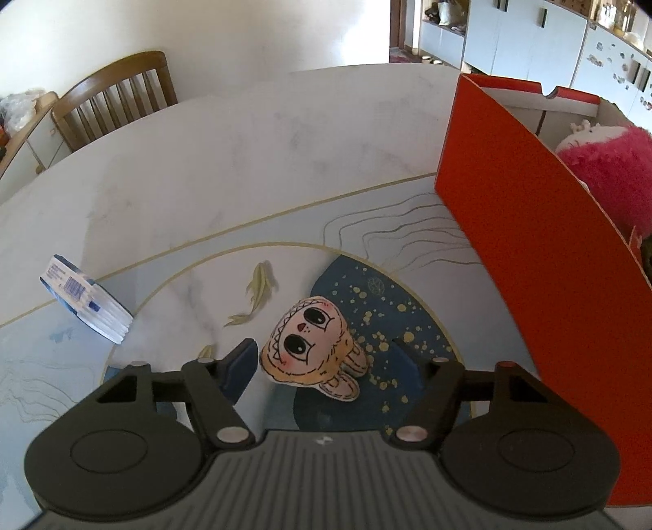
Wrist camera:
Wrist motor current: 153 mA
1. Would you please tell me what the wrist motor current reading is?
It is 153 mA.
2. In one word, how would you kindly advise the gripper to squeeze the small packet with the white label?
Gently
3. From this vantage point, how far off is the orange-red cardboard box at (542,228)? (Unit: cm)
About 12.8 cm
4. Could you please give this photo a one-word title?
Tabletop
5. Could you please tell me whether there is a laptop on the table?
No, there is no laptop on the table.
